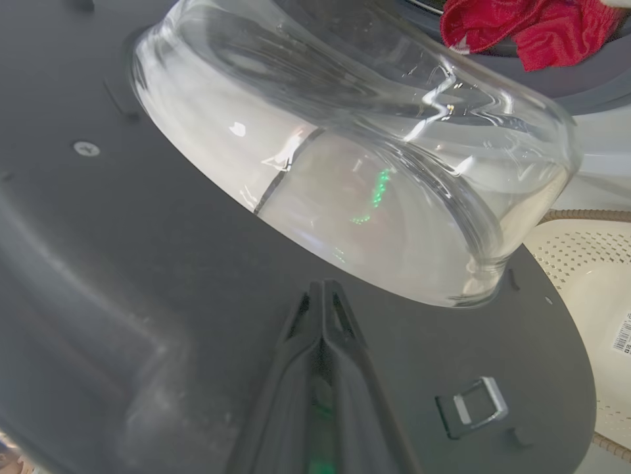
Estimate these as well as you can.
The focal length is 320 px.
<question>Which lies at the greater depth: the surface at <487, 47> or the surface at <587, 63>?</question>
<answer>surface at <487, 47></answer>
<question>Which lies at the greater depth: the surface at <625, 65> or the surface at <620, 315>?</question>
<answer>surface at <620, 315></answer>
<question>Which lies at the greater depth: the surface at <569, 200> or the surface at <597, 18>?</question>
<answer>surface at <569, 200></answer>
